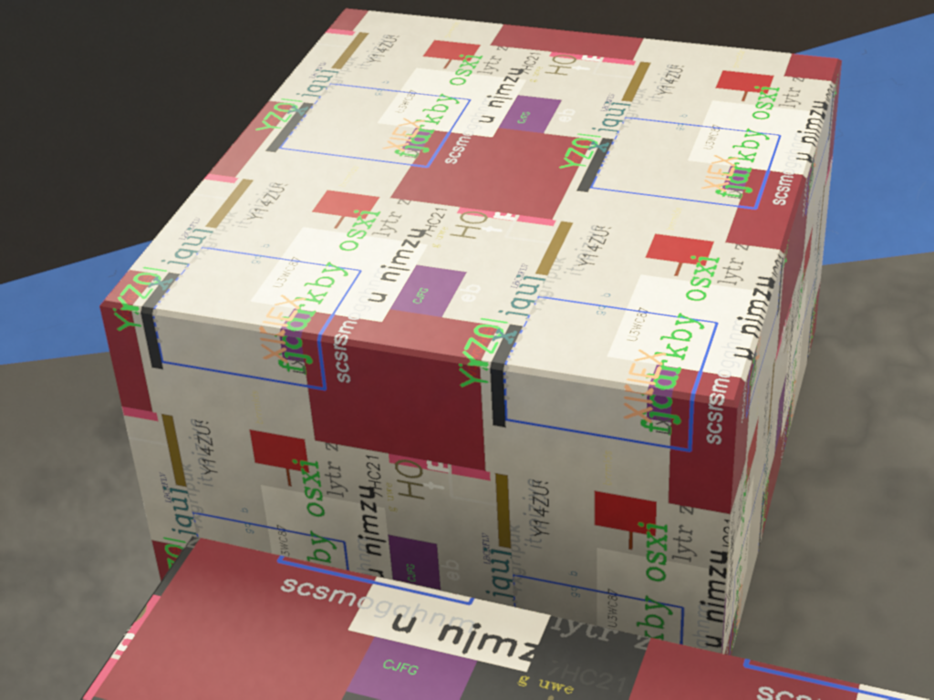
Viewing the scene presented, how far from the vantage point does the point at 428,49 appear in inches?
13.93

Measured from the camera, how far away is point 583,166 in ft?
1.027

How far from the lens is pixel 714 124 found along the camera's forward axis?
1.060 ft

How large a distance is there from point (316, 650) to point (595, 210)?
97 mm

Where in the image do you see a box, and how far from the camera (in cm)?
(492,319), 27.6 cm

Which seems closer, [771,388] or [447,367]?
[447,367]

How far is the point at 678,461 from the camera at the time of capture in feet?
0.873

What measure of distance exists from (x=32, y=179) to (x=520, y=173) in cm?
33.4

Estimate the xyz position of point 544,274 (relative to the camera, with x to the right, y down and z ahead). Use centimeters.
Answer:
(1.3, -1.3, 28.5)

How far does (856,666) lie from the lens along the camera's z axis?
0.304 metres

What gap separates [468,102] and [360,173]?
0.108ft

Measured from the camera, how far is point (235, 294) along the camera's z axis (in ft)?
0.935

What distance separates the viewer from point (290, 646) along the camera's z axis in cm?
25.5

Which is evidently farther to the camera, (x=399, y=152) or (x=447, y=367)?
(x=399, y=152)

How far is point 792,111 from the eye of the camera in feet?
1.069

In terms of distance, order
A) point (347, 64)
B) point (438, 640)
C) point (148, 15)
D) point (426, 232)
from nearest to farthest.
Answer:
point (438, 640) < point (426, 232) < point (347, 64) < point (148, 15)

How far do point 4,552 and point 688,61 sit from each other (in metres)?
0.172

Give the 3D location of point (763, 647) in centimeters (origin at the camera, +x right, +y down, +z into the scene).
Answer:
(5.5, 5.5, 30.9)
